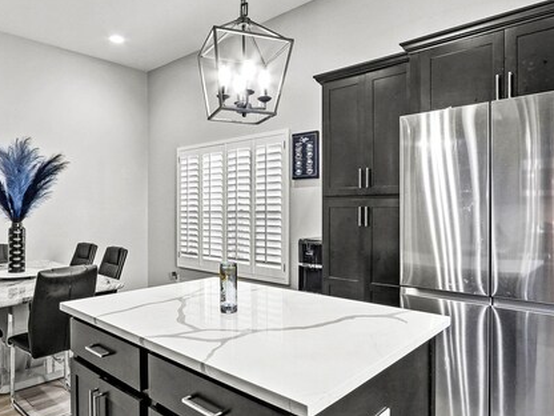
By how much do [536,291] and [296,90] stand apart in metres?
2.94

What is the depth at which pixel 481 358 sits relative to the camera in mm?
2389

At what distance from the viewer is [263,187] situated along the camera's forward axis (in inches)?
183

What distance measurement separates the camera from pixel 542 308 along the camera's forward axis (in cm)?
220

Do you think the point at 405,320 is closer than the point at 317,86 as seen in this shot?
Yes

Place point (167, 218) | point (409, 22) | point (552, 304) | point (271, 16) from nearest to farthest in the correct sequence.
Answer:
point (552, 304) → point (409, 22) → point (271, 16) → point (167, 218)

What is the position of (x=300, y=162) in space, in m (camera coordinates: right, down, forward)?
(0.23, -0.46, 4.27)

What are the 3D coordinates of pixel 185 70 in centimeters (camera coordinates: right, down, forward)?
(-126, -190, 577)

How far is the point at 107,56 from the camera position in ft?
18.9

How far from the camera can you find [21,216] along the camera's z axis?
12.0ft

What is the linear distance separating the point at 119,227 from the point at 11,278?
2694mm

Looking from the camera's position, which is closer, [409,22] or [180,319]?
[180,319]

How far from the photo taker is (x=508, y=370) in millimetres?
2301

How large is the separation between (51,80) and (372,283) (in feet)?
15.6

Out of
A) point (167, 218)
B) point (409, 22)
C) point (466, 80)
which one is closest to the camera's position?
point (466, 80)

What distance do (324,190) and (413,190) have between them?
866mm

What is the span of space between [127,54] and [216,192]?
2329 mm

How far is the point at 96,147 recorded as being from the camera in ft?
19.0

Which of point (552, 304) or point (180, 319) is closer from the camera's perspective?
point (180, 319)

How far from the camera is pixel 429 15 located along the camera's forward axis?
349 cm

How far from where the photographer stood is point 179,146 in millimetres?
5872

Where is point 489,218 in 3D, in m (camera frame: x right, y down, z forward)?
(1.15, 0.05, 2.35)

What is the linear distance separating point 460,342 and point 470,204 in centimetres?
78
